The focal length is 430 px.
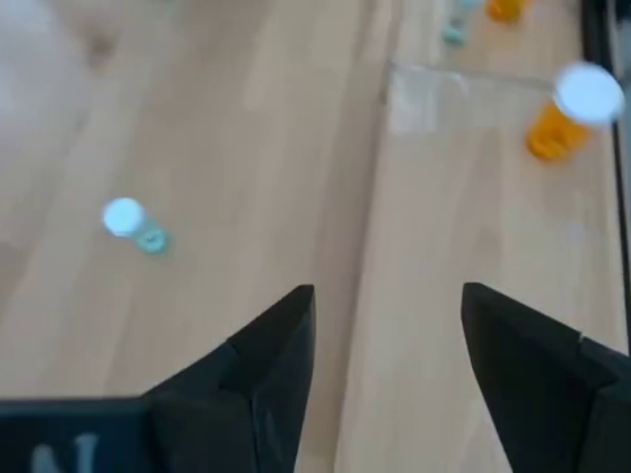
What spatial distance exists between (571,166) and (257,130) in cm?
28.2

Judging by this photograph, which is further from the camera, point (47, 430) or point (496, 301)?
point (496, 301)

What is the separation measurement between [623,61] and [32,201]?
2.117 ft

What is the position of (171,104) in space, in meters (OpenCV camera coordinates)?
(-0.139, -0.129, 0.425)

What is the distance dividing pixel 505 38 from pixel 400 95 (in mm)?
172

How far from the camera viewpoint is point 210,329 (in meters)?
0.350

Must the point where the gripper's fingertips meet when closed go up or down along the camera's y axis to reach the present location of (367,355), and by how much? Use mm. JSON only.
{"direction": "down", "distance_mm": 65}

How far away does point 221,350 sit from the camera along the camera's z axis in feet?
0.235

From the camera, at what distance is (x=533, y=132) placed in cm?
33.6

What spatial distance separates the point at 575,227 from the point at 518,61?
0.208 m

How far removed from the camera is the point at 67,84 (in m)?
0.439

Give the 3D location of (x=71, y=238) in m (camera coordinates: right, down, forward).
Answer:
(-0.209, 0.002, 0.384)

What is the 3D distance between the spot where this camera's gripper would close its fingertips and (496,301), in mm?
26

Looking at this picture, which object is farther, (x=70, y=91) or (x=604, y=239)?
(x=70, y=91)

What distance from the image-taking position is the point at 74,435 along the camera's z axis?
0.036 metres

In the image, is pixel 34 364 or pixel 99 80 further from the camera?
pixel 99 80

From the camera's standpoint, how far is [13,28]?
467 millimetres

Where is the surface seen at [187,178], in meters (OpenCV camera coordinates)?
(-0.115, -0.054, 0.397)

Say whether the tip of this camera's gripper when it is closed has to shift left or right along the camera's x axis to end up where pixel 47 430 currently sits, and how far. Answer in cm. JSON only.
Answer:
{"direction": "left", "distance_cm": 4.2}

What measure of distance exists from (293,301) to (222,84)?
1.261 feet

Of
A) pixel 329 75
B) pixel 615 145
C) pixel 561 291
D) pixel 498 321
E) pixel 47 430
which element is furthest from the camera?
pixel 329 75

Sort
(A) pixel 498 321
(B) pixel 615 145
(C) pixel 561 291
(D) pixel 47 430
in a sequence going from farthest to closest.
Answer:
(B) pixel 615 145
(C) pixel 561 291
(A) pixel 498 321
(D) pixel 47 430

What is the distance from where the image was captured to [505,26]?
43.7cm

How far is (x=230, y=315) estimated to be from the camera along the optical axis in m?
0.353

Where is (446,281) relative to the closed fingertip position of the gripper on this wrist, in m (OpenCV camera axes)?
(0.076, 0.016, 0.197)

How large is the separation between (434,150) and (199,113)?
9.03 inches

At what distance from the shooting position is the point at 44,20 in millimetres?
468
